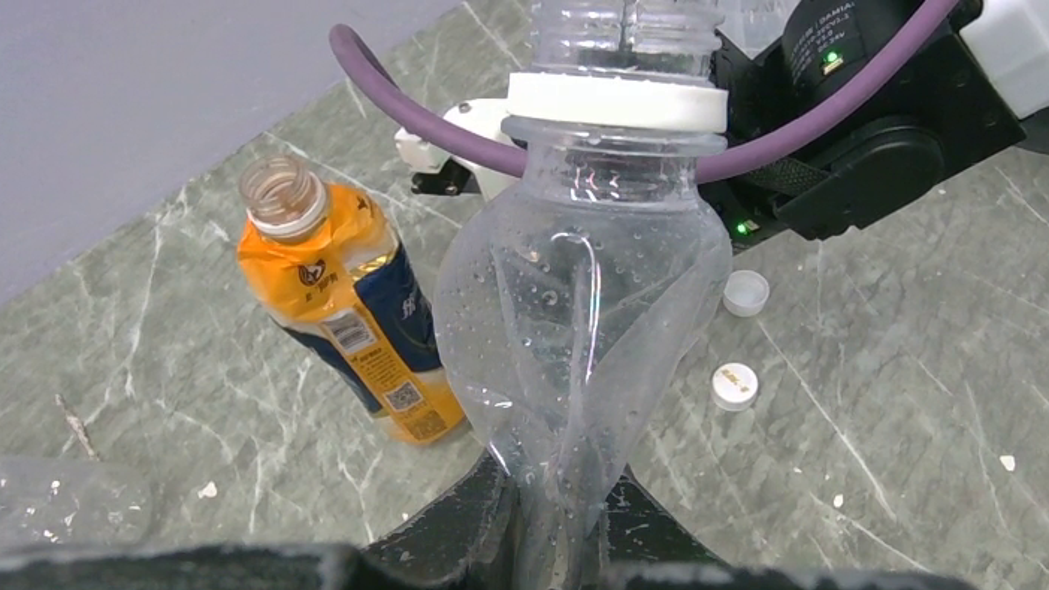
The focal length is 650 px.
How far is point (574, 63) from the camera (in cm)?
8.4
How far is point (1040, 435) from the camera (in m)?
0.392
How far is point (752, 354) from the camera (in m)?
0.436
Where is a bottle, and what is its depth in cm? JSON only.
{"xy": [322, 257], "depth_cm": 27.3}
